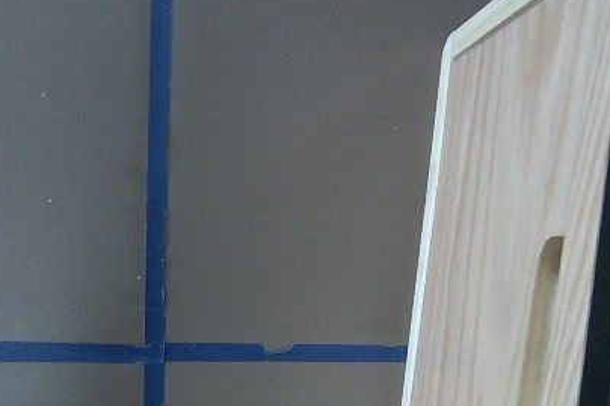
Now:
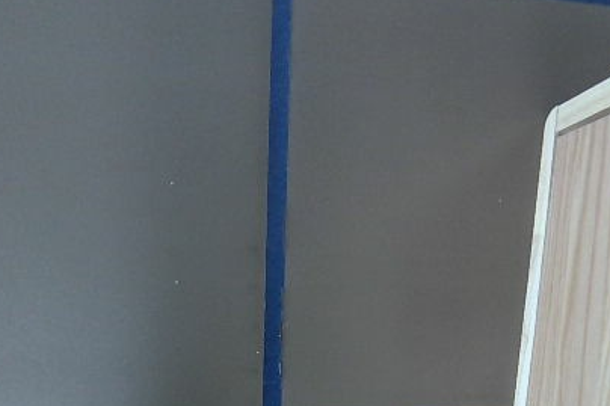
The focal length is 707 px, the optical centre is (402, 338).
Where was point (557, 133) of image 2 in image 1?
[454, 57]
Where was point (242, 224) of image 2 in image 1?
[121, 140]
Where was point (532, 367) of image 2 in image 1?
[424, 298]
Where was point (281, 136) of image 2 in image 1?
[163, 49]
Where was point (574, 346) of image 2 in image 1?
[460, 271]
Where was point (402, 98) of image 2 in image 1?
[293, 15]
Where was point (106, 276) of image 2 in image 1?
out of view
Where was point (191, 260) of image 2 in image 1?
[65, 177]
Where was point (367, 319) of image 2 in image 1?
[256, 246]
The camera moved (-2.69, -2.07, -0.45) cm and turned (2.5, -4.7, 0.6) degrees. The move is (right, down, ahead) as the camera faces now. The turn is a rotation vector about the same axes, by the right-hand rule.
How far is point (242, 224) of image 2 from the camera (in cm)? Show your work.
Match in image 1: (121, 140)
Lens distortion: small
Corrected for the turn = (121, 140) rotated by (-2.5, 4.7, -0.6) degrees = (187, 181)
Parallax in x = 187 - 242 = -55 px
Pixels from centre = 187 - 402 = -215 px
Depth = (focal length * move right - pixels from centre * move ahead) / parallax = (707 * (-2.69) - (-215) * (-0.45)) / (-55) = (-1901.83 - 96.75) / (-55) = -1998.58 / (-55) = 36.3 cm
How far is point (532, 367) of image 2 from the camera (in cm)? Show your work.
Match in image 1: (424, 298)
Lens distortion: small
Corrected for the turn = (424, 298) rotated by (-2.5, 4.7, -0.6) degrees = (482, 328)
Parallax in x = 482 - 532 = -50 px
Pixels from centre = 482 - 402 = 80 px
Depth = (focal length * move right - pixels from centre * move ahead) / parallax = (707 * (-2.69) - 80 * (-0.45)) / (-50) = (-1901.83 - (-36)) / (-50) = -1865.83 / (-50) = 37.3 cm
